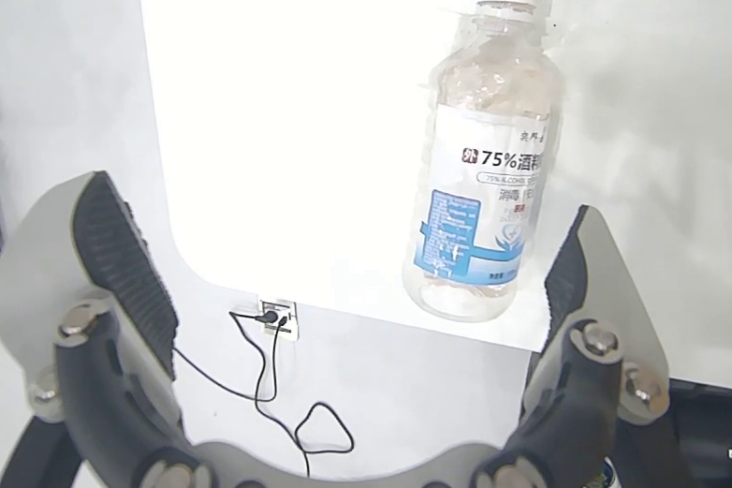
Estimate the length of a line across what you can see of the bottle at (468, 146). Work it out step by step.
Physical size ~ 5.9 cm
Opposite edges: (427, 140), (543, 157)
Apparent size = sqrt((543 - 427)**2 + (157 - 140)**2) = 117 px
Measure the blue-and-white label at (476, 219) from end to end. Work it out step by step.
Physical size ~ 8.7 cm
Opposite edges: (466, 283), (493, 115)
Apparent size = sqrt((493 - 466)**2 + (283 - 115)**2) = 170 px
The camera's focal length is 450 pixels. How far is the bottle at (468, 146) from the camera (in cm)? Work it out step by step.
Depth = focal length * physical size / apparent size = 450 * 5.9 / 117 = 22.7 cm
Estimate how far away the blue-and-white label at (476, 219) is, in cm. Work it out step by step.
Depth = focal length * physical size / apparent size = 450 * 8.7 / 170 = 23.0 cm
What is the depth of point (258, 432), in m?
1.275
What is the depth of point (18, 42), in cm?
134.0
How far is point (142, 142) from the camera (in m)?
1.236
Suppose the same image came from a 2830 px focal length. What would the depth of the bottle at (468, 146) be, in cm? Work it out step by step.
Depth = focal length * physical size / apparent size = 2830 * 5.9 / 117 = 142.7 cm
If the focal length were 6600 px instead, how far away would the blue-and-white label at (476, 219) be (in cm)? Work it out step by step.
Depth = focal length * physical size / apparent size = 6600 * 8.7 / 170 = 337.8 cm
